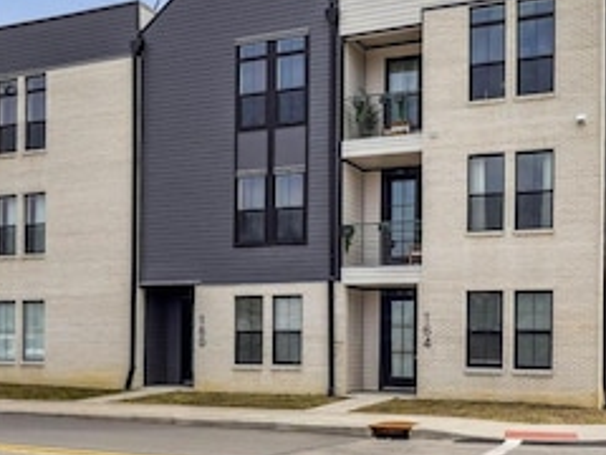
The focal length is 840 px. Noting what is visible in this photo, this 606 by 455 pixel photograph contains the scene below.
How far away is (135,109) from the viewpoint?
86.4ft

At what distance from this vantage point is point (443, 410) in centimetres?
1851

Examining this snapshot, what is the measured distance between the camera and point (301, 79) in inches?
940

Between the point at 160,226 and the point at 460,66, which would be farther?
the point at 160,226

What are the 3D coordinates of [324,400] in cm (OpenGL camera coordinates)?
(56, -437, -2092)

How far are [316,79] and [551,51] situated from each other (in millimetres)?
6387

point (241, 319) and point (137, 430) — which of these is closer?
point (137, 430)

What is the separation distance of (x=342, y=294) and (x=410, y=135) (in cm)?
452

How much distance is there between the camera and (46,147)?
2761 centimetres

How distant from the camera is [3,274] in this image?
27.9m

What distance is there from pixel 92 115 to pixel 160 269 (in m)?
5.28

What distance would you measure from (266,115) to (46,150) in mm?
7665

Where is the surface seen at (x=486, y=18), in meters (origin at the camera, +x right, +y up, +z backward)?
(4.66, 5.18, -21.57)

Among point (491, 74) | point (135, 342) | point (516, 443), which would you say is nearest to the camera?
point (516, 443)

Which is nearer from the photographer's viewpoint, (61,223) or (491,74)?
(491,74)

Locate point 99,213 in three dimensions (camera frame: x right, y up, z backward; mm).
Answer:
(-6014, 329, -26275)

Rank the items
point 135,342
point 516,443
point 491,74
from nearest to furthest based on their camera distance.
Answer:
point 516,443 → point 491,74 → point 135,342

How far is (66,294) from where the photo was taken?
26.6m

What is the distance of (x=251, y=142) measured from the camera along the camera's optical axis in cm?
2450

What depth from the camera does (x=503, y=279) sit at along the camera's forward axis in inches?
797

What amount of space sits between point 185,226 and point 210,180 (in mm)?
1517

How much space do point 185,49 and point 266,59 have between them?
2772 mm

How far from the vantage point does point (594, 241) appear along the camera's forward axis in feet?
63.6
